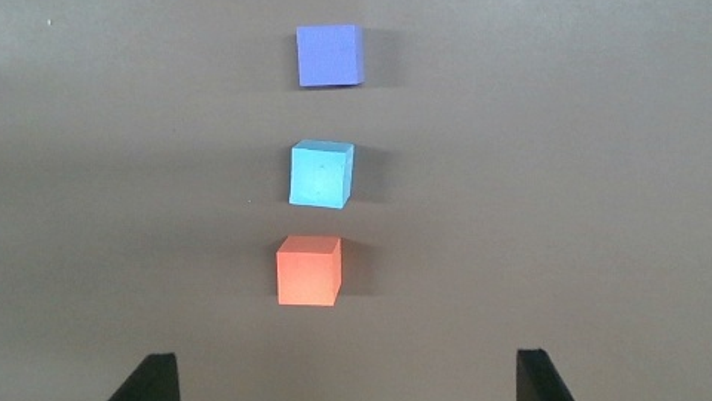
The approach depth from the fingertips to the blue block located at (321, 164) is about 44.4 centimeters.
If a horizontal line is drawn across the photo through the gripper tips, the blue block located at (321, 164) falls above it.
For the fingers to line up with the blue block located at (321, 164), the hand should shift 5.4 centimeters to the left.
